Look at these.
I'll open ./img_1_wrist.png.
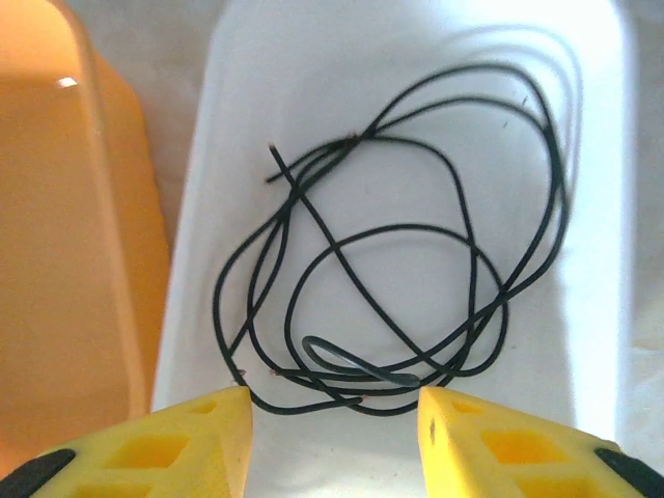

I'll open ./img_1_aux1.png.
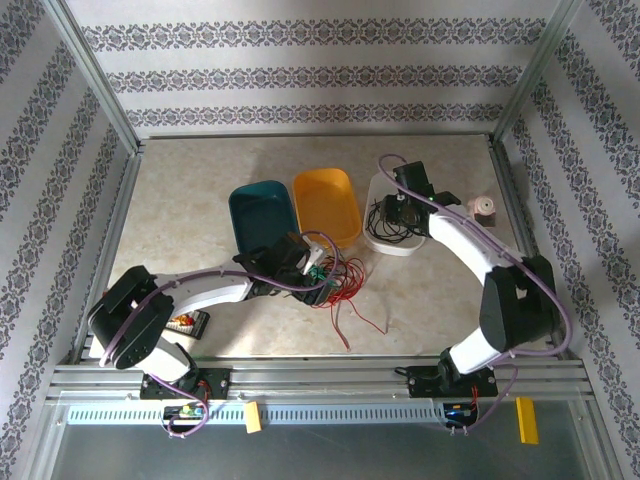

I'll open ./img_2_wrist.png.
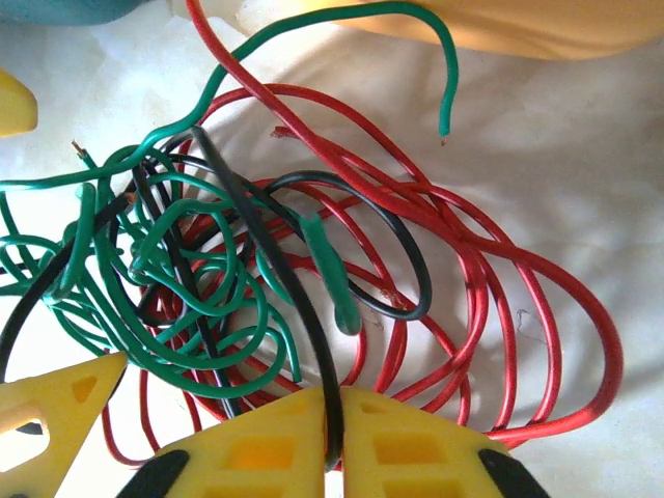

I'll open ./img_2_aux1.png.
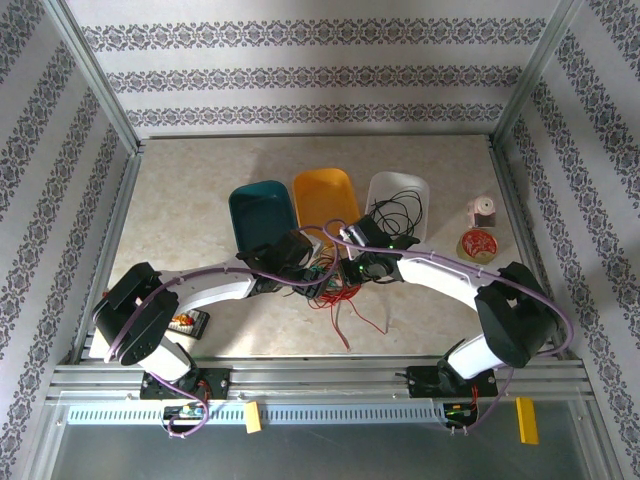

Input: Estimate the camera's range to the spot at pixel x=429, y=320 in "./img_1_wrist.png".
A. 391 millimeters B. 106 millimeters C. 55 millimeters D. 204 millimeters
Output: D.
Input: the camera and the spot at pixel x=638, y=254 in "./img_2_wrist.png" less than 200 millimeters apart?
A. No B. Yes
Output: B.
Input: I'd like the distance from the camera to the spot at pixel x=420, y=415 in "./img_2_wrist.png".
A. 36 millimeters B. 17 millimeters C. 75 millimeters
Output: C.
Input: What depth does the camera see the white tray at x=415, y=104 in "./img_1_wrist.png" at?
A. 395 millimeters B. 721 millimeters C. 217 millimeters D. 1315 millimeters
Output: C.
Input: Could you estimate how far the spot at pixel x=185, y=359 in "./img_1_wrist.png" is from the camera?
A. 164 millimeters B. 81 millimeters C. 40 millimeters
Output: A.
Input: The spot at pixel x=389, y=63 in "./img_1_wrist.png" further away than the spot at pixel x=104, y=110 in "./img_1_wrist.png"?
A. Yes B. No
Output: A.
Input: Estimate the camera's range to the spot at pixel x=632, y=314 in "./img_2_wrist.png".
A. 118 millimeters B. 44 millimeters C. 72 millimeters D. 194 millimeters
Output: A.
